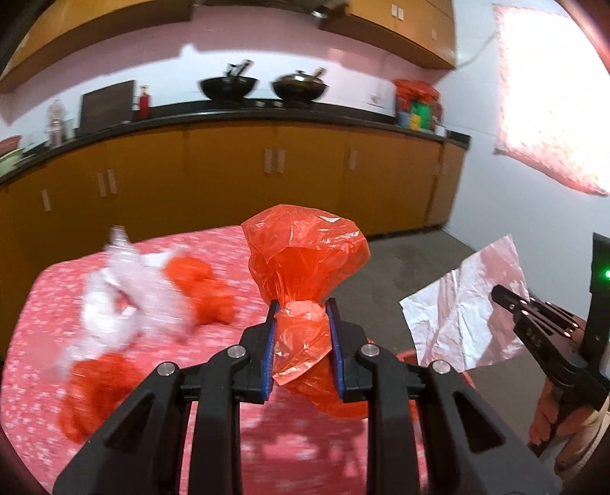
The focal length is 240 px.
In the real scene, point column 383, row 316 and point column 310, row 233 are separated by ninety-seven centimetres, point to point.
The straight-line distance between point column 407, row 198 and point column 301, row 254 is one hundred fifty-three centimetres.
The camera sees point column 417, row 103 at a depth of one hundred fifty-one centimetres.
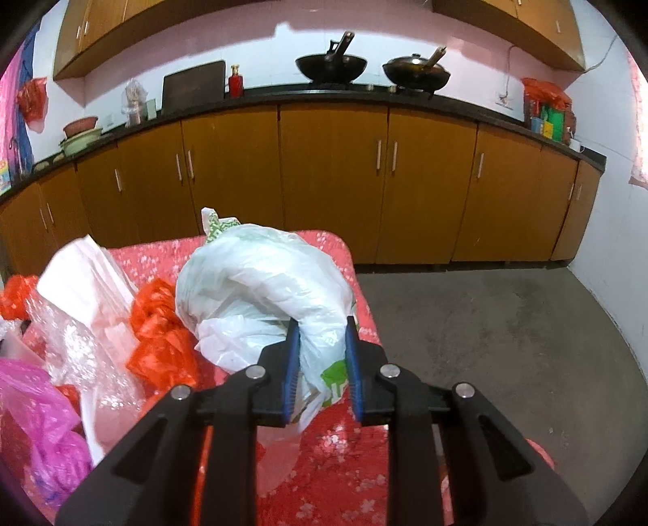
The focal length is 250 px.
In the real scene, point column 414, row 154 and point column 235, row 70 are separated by one hundred four centimetres, point to point.
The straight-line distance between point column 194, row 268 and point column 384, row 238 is ninety-six centimetres.
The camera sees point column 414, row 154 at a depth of eighty-one centimetres.
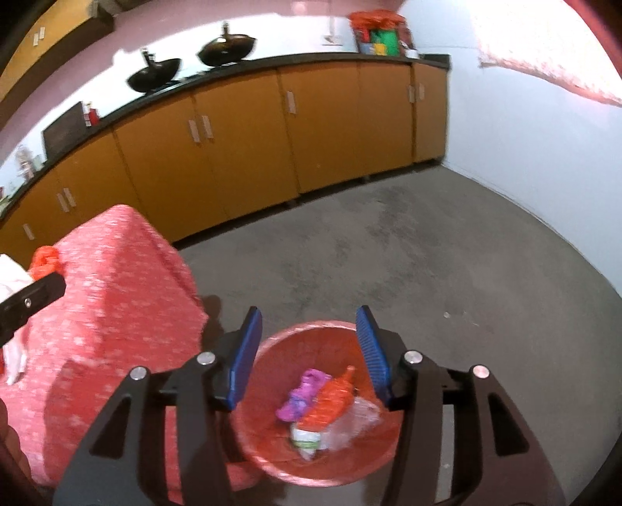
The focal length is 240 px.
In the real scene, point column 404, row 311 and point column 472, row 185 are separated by one hundred fifteen centimetres, point to point.
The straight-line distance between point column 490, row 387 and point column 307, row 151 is one hundred nineteen centimetres.
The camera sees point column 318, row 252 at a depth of ninety-seven centimetres.
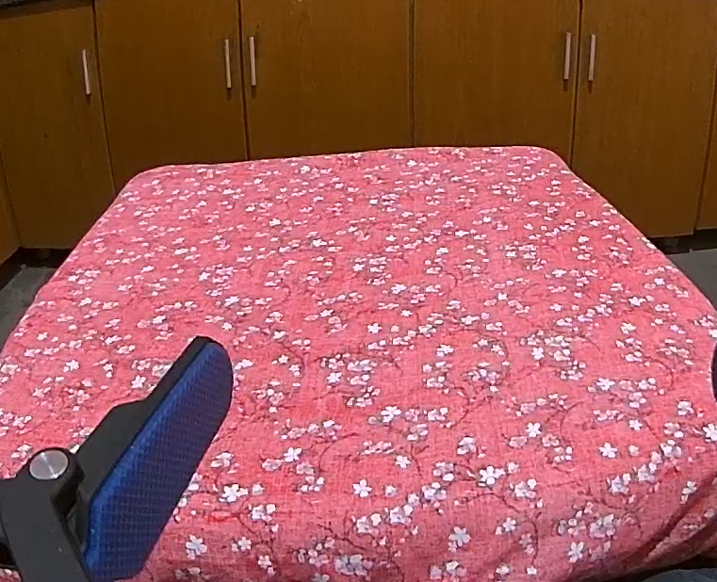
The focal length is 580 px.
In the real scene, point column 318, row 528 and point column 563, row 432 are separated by fourteen centimetres, point to point.
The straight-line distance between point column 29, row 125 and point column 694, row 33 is one hundred seventy centimetres.
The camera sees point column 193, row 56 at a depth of one hundred twenty-one centimetres.
